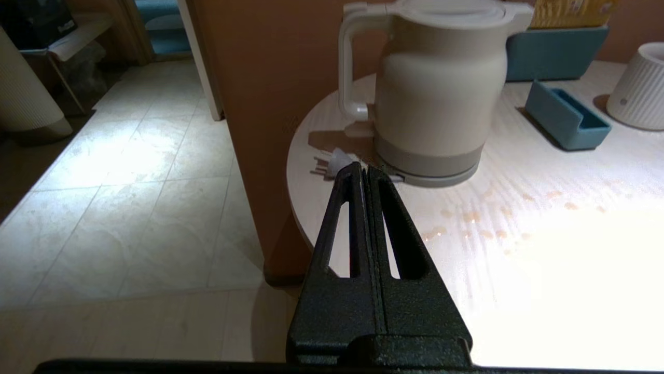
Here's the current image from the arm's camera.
How far into the scene is the surface at (480, 123), counting from the camera in inches? Roughly is fine. Answer in a sentence. It's 15 inches away.
Give an estimate of the distance between the surface at (178, 196) and the surface at (480, 123). In inches, please. Roughly is fine. Answer in a sentence. My estimate is 58 inches.
Is the surface at (584, 307) out past 20 inches from the camera? No.
